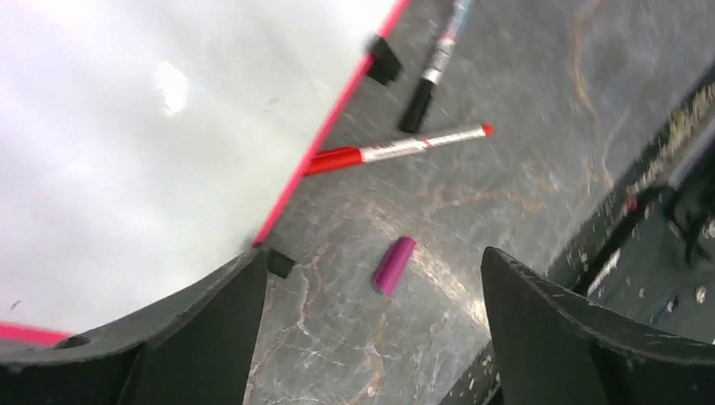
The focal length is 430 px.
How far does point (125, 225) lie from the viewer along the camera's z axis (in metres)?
0.203

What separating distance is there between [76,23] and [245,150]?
0.094 m

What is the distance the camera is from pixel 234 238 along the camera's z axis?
25.1cm

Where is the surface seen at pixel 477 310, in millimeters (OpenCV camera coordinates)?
(87, 78, 307)

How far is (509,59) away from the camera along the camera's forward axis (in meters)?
0.334

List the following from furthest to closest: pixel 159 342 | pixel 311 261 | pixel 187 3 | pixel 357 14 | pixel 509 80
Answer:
pixel 509 80 → pixel 311 261 → pixel 357 14 → pixel 187 3 → pixel 159 342

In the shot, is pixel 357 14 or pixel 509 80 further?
pixel 509 80

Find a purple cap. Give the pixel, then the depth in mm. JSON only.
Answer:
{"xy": [393, 264], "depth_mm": 293}

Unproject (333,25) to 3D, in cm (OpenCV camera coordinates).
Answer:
(-1.4, -10.5, 25.8)

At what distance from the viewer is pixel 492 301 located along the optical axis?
0.432ft

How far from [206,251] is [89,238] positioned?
2.34 inches

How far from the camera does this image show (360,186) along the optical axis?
0.303 metres

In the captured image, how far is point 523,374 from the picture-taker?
0.104m

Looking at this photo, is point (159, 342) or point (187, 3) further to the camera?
point (187, 3)

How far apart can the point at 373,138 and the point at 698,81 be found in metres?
0.304

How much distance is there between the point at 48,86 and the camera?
0.166 m

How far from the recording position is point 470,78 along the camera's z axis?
0.327 metres

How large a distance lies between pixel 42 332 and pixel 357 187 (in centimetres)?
18.8
